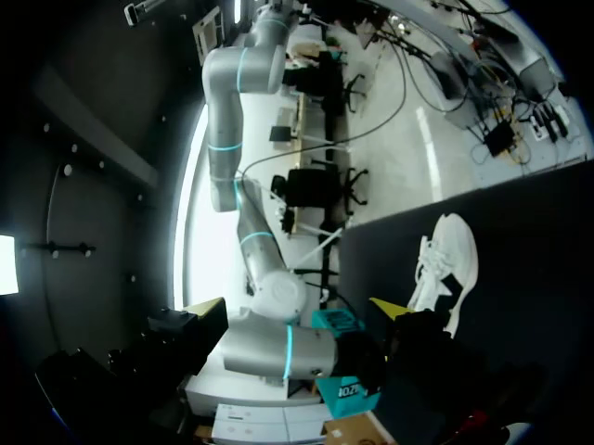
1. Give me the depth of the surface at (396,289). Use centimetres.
50
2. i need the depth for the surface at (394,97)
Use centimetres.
151
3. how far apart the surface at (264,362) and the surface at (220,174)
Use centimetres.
43
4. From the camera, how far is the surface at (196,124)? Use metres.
2.60
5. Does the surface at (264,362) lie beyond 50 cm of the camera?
no
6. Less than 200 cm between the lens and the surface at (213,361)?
no
